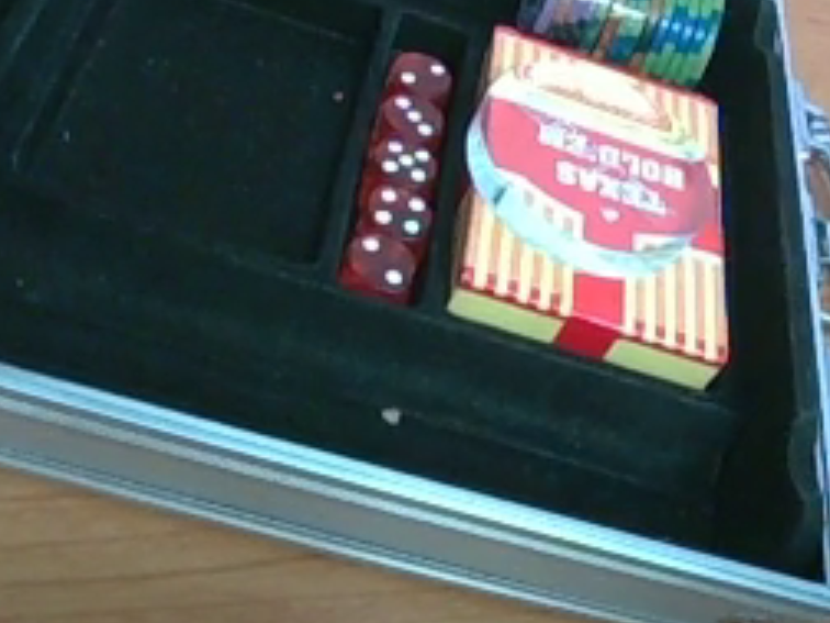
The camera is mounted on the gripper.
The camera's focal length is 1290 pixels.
### width of the red-and-yellow card box seen at [594, 206]? (Unit: cm) Format: JSON
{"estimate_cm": 6.7}

### How far does the camera sit from the red-and-yellow card box seen at [594, 206]? (Unit: cm) Format: JSON
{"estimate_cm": 30.7}

